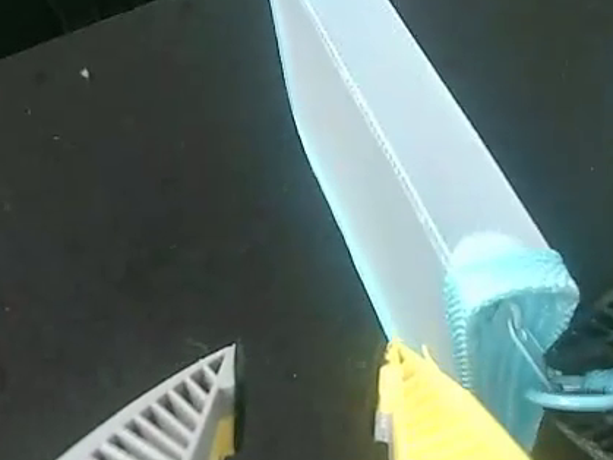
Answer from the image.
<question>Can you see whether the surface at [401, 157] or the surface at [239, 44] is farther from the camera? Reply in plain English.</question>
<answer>Of the surface at [401, 157] and the surface at [239, 44], the more distant from the viewpoint is the surface at [239, 44].</answer>
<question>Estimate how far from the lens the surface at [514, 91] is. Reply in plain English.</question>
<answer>The range from the camera to the surface at [514, 91] is 0.340 m.</answer>
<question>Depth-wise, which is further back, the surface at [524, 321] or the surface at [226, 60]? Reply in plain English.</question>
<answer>Looking at the surface at [524, 321] and the surface at [226, 60], the one further back is the surface at [226, 60].</answer>
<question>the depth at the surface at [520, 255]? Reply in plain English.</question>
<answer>Seen from the camera, the surface at [520, 255] lies at a depth of 0.146 m.</answer>
